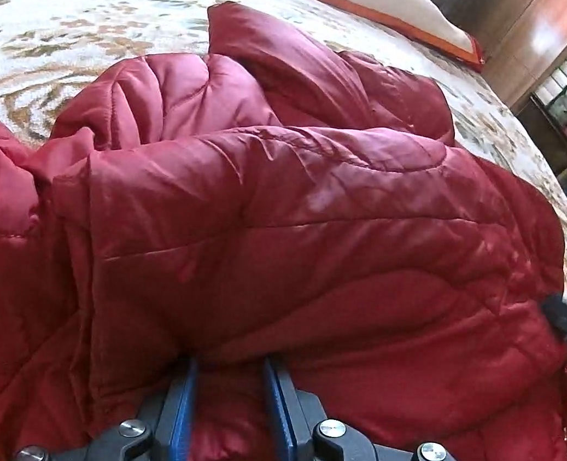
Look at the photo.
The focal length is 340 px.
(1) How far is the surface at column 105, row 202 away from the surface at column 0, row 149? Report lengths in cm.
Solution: 6.4 cm
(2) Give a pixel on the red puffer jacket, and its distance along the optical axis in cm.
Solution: column 277, row 234, 10.6 cm
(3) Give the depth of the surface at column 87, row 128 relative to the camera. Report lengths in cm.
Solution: 12.0 cm
